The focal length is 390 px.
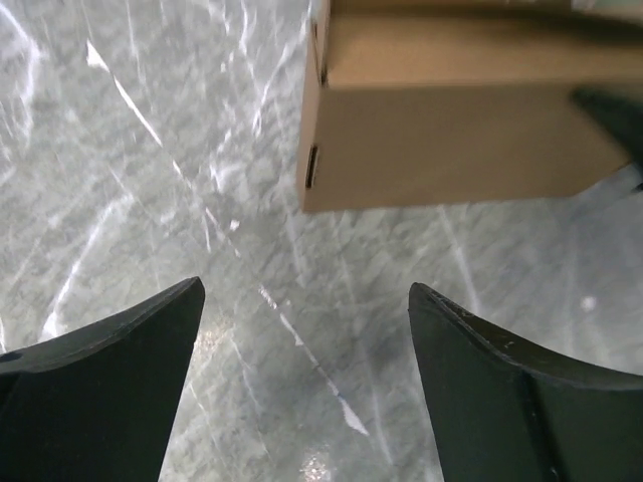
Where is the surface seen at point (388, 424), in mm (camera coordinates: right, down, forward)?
(41, 108, 233)

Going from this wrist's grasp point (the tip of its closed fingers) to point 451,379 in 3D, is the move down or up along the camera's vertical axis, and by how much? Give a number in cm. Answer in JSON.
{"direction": "down", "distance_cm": 1.7}

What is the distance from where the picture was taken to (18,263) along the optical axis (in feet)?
0.774

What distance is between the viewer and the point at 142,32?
28.7 centimetres

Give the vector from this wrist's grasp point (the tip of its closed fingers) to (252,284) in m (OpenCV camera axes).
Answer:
(-0.036, 0.008, 0.097)

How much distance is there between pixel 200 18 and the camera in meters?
0.295

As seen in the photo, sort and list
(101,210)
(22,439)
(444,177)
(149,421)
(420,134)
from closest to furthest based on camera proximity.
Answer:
(22,439) → (149,421) → (420,134) → (444,177) → (101,210)

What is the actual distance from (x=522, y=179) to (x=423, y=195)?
0.060 meters

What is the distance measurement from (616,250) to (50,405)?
13.12 inches

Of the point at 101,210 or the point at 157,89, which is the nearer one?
the point at 101,210

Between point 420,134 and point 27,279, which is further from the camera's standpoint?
point 27,279

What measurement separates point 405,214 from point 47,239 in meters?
0.229

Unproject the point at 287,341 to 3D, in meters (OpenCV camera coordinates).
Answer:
(-0.020, 0.060, 0.240)

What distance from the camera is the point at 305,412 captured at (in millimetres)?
230

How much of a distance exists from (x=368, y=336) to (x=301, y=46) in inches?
8.59

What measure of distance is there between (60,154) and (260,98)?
0.453ft

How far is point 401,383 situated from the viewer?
24.0 centimetres

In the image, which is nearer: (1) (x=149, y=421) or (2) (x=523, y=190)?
(1) (x=149, y=421)

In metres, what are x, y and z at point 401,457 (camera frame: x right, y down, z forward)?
(0.048, 0.125, 0.229)

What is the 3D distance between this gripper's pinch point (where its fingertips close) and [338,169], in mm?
78

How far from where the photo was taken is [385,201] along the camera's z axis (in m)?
0.253

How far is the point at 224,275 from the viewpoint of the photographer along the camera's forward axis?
0.246 meters

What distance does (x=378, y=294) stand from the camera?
0.828 feet

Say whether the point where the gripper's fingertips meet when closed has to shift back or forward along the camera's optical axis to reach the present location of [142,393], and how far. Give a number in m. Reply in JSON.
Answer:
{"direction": "back", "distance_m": 0.048}

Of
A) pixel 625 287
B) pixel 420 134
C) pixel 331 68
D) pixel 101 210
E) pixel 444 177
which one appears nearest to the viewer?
pixel 331 68

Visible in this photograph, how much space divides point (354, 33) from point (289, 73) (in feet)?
0.525

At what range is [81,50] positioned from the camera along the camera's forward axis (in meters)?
0.278
